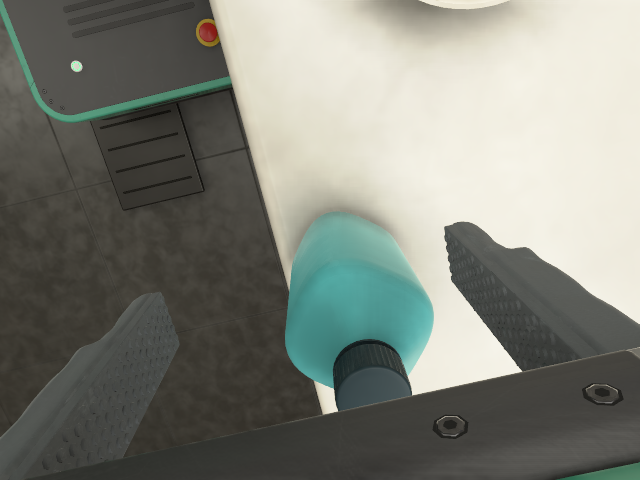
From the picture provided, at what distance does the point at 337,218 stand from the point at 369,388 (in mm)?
131

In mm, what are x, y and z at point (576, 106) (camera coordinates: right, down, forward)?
(156, -81, 288)

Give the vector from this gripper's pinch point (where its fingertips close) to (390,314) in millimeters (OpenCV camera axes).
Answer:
(34, 13, 12)

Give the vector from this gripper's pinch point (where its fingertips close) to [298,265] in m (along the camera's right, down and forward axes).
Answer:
(-0.007, -0.004, 0.082)

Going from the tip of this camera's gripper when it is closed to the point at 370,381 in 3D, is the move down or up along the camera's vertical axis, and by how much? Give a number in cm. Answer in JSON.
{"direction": "down", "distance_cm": 3.2}

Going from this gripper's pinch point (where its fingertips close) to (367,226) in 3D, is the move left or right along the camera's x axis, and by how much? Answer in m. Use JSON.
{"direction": "right", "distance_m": 0.033}

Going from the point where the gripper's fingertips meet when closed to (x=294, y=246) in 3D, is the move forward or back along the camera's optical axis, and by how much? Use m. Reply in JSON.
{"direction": "forward", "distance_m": 0.125}

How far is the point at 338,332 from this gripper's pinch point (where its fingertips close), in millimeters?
24

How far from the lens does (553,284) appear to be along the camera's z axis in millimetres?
116

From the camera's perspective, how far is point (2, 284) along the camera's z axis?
50.68 inches

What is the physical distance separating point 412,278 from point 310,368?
0.063 m

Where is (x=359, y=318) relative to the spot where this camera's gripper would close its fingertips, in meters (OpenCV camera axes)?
(0.021, 0.014, 0.007)

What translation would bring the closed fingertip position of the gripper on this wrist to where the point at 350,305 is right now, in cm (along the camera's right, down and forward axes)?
(1.7, 0.9, 1.1)

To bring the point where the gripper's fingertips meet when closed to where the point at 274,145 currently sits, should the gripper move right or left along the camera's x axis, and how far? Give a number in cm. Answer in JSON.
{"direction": "left", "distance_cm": 2.3}

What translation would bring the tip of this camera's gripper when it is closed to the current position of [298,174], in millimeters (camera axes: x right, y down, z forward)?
(-9, -59, 112)

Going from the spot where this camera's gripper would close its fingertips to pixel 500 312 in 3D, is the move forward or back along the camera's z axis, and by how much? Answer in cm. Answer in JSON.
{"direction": "back", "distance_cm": 5.2}

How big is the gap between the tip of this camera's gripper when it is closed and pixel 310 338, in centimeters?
3.0

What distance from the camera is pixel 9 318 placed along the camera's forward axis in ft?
4.320

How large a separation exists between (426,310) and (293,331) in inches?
2.36

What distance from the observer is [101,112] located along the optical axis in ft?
3.023
